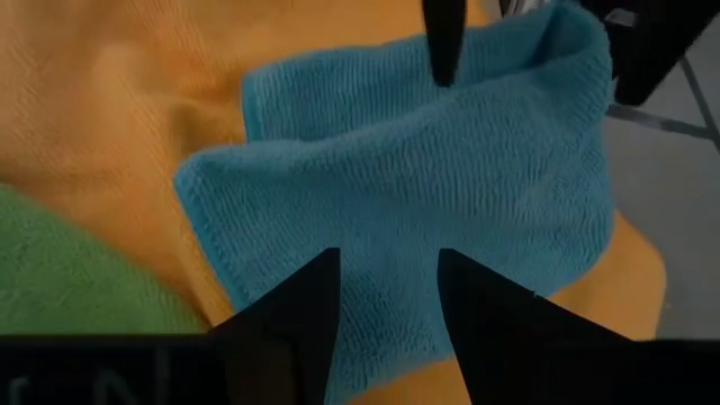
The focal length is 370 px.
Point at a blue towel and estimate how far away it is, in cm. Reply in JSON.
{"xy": [390, 168], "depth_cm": 11.6}
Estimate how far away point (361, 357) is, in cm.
11.0
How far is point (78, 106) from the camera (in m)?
0.14
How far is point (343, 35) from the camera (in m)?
0.19
